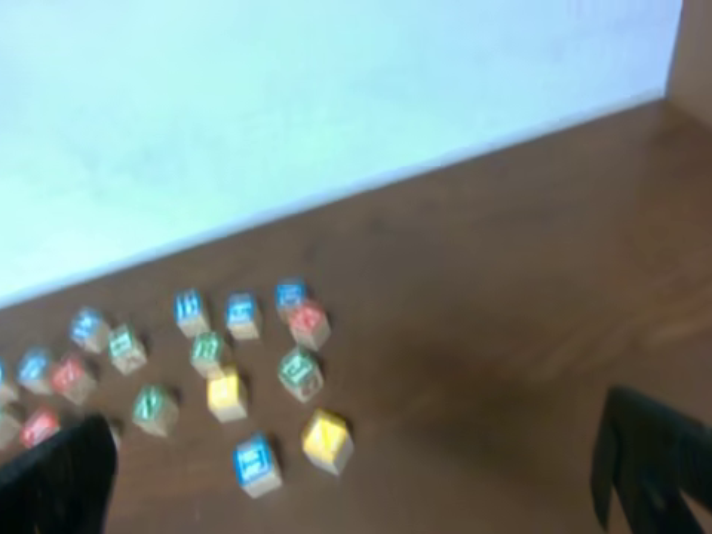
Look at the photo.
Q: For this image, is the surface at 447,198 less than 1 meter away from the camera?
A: yes
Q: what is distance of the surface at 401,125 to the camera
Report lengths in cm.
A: 63.2 centimeters
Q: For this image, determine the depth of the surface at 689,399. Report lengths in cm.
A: 40.6 centimeters
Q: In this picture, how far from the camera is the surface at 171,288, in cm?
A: 62.1 centimeters
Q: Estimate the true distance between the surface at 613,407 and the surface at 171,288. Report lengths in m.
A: 0.603 meters
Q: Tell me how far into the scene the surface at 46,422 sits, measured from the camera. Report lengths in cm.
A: 47.2 centimeters
